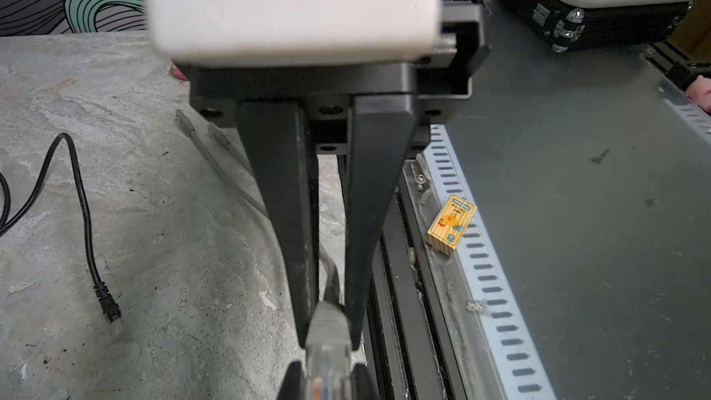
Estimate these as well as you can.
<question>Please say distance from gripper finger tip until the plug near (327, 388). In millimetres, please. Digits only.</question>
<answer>11</answer>
